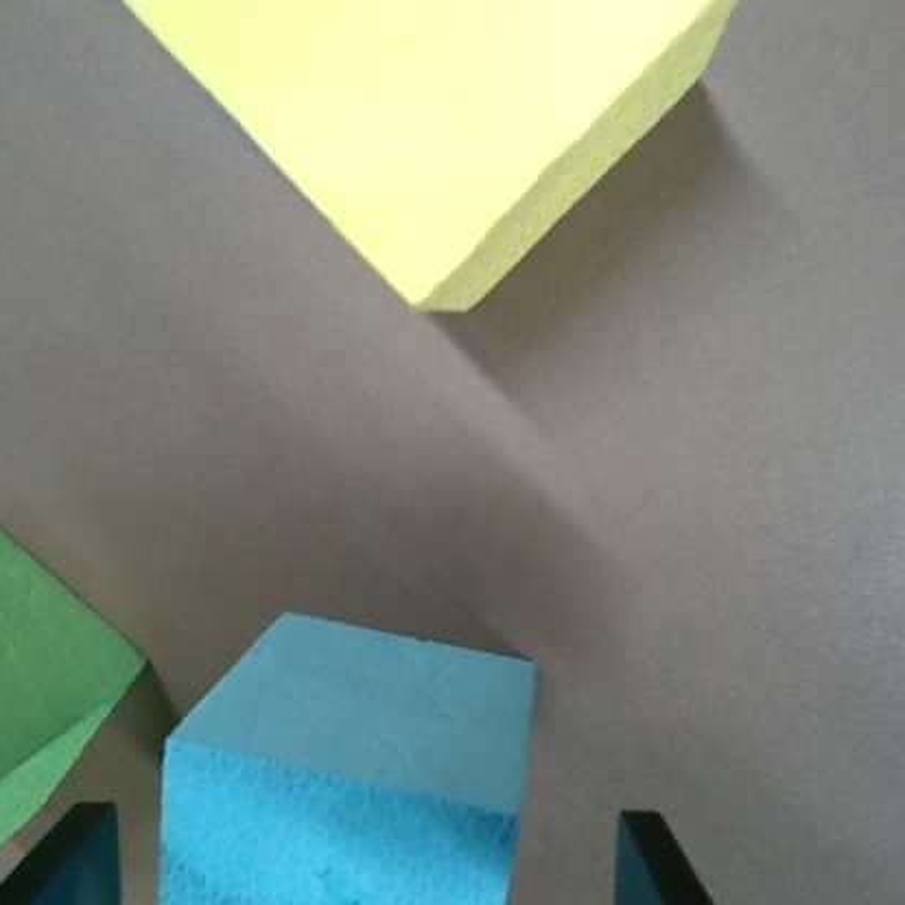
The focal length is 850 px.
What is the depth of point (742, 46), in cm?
15.2
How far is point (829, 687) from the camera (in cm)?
17.7
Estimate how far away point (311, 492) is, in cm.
18.8
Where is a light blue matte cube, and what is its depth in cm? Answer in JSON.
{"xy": [344, 777], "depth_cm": 13.5}
